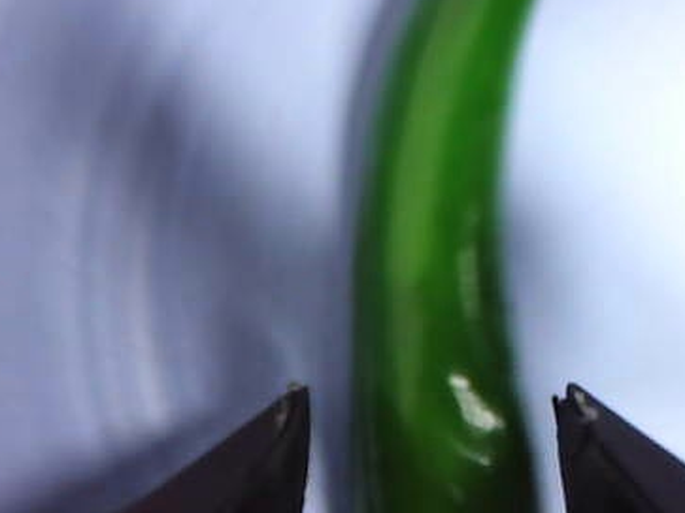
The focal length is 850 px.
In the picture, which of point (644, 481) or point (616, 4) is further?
point (616, 4)

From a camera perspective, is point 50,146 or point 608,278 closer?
point 50,146

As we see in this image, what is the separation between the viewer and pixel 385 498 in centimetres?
15.3

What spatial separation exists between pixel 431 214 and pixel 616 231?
0.058m

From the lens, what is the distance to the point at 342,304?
186mm

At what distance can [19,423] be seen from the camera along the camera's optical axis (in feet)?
0.559

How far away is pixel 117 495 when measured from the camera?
175 millimetres

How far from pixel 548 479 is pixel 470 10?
0.097 meters

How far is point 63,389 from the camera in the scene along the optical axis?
17.3 centimetres

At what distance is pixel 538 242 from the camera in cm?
19.3

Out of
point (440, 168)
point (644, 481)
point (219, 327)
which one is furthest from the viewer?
point (219, 327)

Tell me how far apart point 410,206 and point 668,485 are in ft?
0.253

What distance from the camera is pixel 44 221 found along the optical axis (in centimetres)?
17.0

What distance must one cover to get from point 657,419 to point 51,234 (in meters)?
0.133

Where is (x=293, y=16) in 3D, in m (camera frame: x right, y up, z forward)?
(-0.010, 0.051, 0.182)

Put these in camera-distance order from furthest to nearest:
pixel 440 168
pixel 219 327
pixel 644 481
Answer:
pixel 219 327, pixel 440 168, pixel 644 481

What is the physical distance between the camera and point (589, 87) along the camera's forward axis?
0.627 feet

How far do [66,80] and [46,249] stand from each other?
3.3 centimetres

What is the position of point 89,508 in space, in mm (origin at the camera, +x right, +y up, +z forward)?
(-48, -48, 173)

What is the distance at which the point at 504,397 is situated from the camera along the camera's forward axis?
150mm

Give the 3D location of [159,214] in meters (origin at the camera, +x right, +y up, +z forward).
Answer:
(-0.037, 0.009, 0.179)

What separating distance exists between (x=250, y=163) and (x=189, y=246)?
0.070 feet

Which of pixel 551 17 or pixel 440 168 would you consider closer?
pixel 440 168
